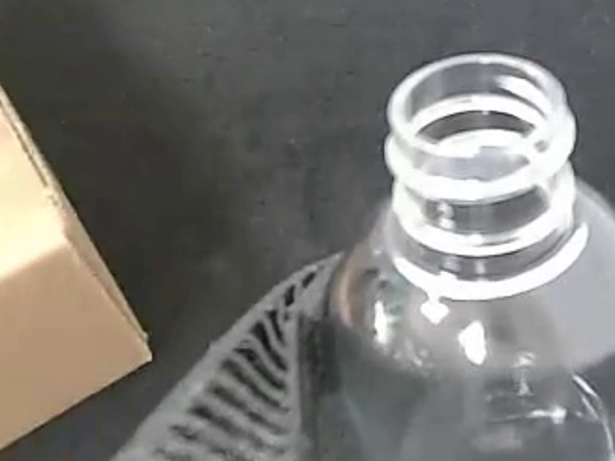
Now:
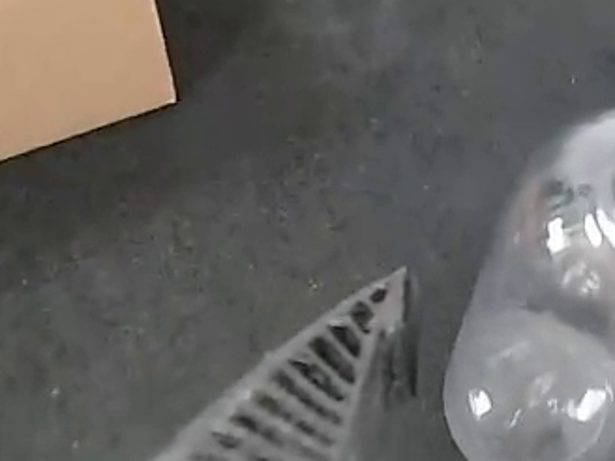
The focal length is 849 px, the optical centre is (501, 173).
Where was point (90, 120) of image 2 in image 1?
[67, 397]
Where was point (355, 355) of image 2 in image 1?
on the gripper
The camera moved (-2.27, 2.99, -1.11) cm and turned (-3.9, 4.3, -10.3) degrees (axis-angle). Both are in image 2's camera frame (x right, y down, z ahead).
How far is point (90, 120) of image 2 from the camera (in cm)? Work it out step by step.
Same point in image 1: (67, 397)
Lens distortion: small
With the camera's turn undone = (67, 397) rotated by (3.9, -4.3, 10.3) degrees = (-40, 256)
Parallax in y = 256 - 120 = 136 px
Pixels from centre = 256 - 173 = 83 px
Depth = (focal length · move down - pixels from centre · move ahead) / parallax = (849 · 2.99 - 83 · (-1.11)) / 136 = (2538.51 - (-92.13)) / 136 = 2630.64 / 136 = 19.3 cm
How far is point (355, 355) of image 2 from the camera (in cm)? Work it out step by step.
Same point in image 1: it moves with the camera, so can't triangulate
Depth ≈ 11.0 cm
